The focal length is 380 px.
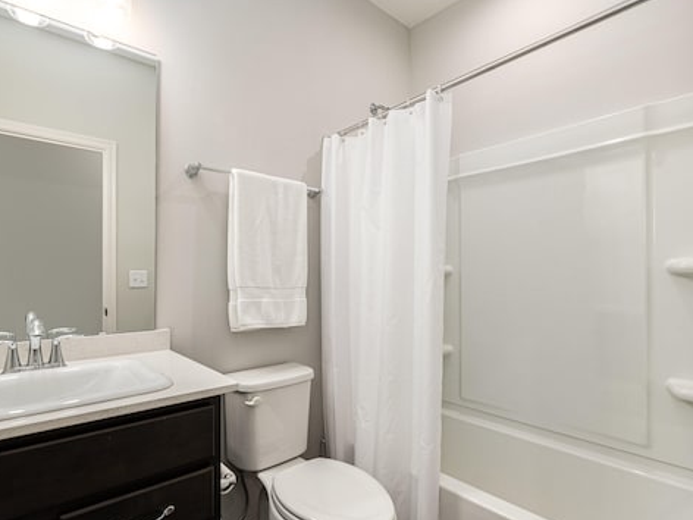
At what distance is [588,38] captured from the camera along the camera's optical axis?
1.77 meters

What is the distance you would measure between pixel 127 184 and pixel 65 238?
279mm

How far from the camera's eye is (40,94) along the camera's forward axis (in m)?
1.17

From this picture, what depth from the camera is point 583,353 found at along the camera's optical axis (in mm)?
1704

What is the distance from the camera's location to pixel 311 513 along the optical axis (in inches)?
44.6

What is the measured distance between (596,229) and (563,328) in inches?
17.7

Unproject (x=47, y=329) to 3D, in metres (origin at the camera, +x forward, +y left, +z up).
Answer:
(1.14, 0.98, -0.23)

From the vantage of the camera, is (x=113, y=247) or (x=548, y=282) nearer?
(x=113, y=247)

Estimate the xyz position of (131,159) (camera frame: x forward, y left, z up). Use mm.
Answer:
(1336, 792, 365)

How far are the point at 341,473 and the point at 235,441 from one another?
43 cm

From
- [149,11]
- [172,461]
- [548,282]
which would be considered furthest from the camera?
[548,282]

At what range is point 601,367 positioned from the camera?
1.65 metres

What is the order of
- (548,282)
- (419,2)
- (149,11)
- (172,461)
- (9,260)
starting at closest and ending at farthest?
(172,461)
(9,260)
(149,11)
(548,282)
(419,2)

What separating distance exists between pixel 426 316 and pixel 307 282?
676 millimetres

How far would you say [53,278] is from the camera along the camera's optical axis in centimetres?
118

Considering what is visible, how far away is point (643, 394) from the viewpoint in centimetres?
154

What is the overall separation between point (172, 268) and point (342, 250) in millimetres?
751

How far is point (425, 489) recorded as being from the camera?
1361 mm

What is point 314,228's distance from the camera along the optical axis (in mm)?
1917

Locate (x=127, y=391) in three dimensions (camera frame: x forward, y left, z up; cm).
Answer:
(86, 53, -32)

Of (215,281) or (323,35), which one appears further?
(323,35)

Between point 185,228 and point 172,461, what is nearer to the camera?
point 172,461

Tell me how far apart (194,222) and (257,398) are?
29.2 inches
